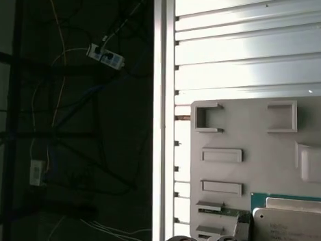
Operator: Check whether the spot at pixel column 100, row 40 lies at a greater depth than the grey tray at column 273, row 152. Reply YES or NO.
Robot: YES
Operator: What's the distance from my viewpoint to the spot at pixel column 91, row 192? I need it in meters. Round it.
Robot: Depth: 1.47 m.
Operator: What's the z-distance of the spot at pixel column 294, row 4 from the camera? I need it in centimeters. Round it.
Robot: Approximately 32 cm.
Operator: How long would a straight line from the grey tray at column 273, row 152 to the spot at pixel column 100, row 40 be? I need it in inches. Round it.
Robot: Just about 54 in.
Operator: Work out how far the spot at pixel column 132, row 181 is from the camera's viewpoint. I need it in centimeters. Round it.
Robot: 138 cm from the camera.
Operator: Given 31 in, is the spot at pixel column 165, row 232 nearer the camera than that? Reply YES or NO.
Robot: YES
